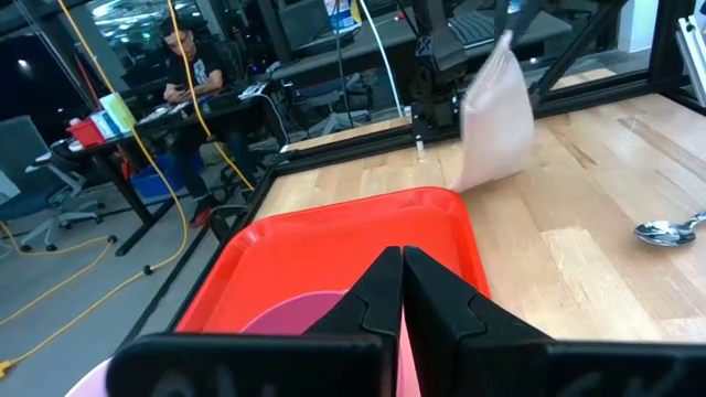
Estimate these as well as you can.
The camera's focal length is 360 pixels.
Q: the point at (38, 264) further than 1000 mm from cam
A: yep
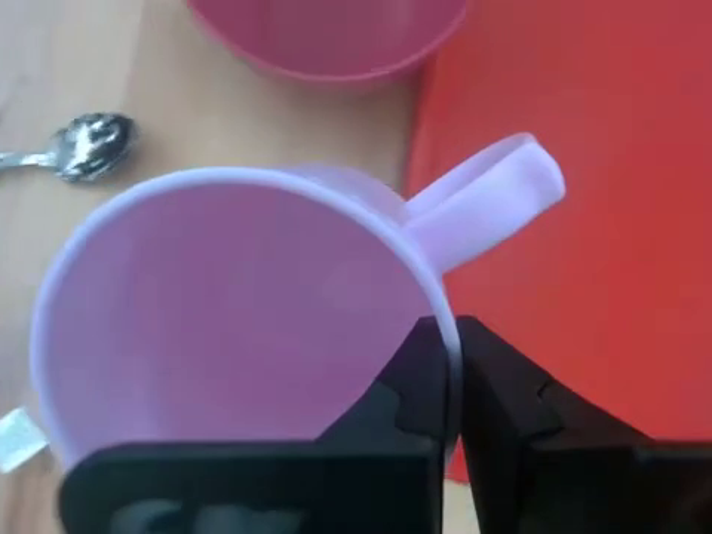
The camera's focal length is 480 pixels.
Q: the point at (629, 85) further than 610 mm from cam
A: nope
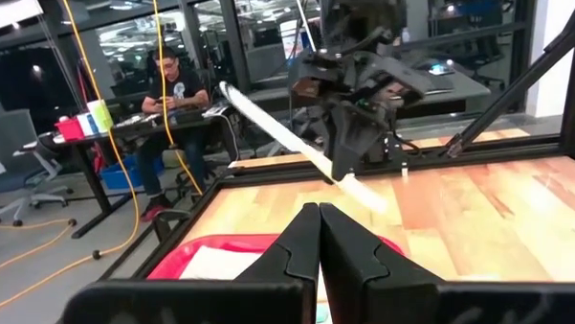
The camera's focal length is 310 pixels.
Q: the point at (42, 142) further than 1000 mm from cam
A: yep
